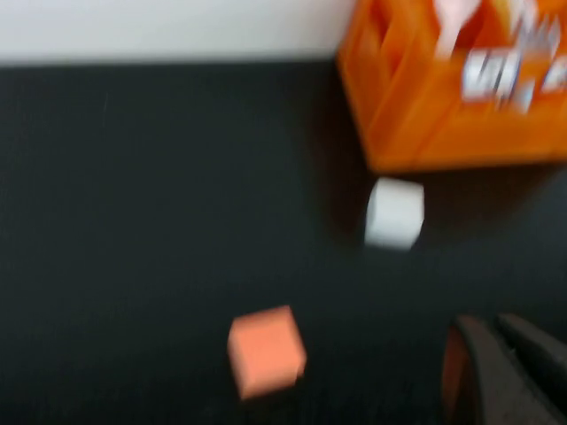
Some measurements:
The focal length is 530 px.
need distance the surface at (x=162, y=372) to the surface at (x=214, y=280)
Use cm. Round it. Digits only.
7
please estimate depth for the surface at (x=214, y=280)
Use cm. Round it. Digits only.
37
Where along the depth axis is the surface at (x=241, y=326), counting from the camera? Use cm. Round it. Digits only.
33
